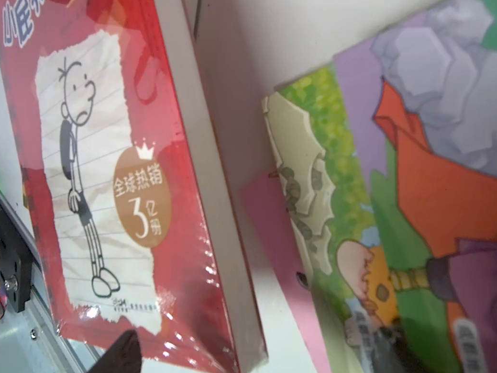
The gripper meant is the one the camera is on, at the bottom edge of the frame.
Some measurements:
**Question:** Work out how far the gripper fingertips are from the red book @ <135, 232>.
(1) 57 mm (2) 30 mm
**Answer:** (1) 57 mm

